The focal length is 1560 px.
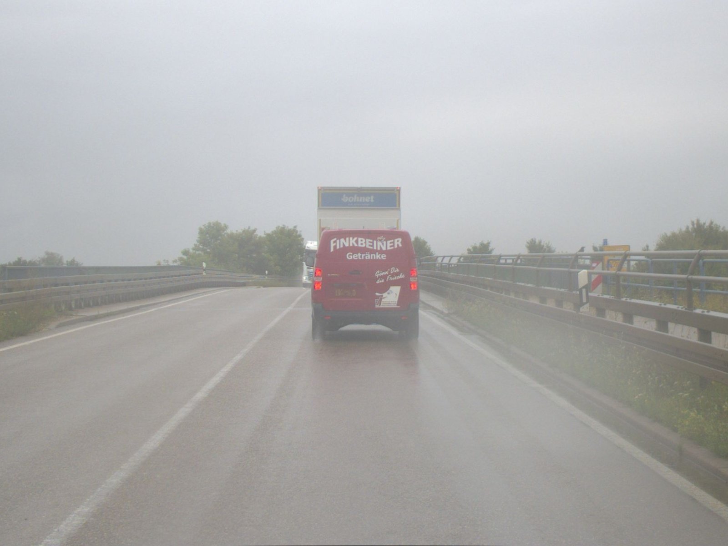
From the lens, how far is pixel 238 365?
20.2m

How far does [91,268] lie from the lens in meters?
43.3

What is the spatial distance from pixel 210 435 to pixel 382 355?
9842 millimetres

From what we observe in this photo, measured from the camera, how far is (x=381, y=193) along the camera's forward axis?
4696 centimetres

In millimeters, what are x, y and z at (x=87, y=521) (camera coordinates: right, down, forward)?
(-1538, 1369, 8660)

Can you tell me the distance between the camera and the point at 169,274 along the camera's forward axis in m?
54.3

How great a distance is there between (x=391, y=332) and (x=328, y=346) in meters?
1.28

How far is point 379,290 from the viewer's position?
25.7m

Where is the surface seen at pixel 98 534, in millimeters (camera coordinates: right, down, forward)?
(-1414, 1385, 8319)

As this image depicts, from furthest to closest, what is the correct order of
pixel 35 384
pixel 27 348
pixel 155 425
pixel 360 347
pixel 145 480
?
pixel 360 347, pixel 27 348, pixel 35 384, pixel 155 425, pixel 145 480

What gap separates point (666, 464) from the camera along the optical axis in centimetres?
1105

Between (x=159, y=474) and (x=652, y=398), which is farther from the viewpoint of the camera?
(x=652, y=398)

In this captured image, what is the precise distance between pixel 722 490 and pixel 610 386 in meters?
5.46

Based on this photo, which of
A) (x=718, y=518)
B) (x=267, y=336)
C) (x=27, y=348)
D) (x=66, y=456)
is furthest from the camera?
(x=267, y=336)

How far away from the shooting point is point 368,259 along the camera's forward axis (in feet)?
83.9

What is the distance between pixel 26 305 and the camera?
29048 mm

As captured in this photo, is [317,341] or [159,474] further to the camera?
[317,341]

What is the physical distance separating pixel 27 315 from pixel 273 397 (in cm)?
1385

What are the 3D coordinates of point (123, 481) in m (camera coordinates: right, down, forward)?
(-1.57, 1.35, 10.18)

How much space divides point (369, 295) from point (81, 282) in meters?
13.0

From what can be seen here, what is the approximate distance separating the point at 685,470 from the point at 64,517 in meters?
4.76

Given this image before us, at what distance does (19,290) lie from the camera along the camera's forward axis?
30.5 m
